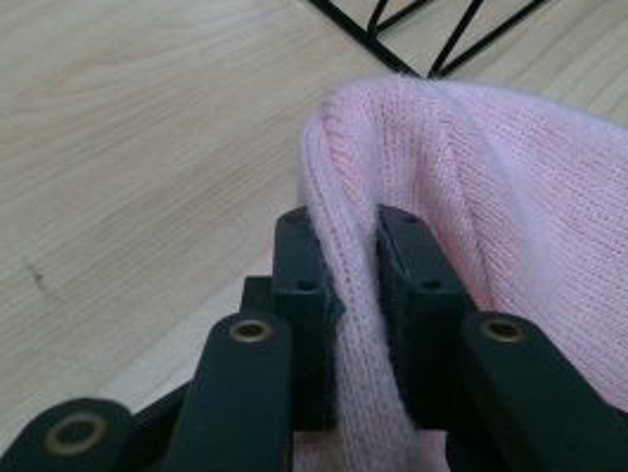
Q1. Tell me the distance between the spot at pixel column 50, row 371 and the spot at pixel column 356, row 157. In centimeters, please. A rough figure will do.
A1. About 11 centimeters

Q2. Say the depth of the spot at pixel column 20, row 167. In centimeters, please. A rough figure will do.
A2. About 18 centimeters

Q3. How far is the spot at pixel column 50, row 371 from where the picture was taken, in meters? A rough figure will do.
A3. About 0.15 meters

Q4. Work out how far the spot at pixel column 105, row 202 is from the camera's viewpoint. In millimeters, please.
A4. About 174 millimeters

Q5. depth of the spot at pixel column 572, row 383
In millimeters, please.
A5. About 62 millimeters

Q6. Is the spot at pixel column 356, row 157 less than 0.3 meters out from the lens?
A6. Yep

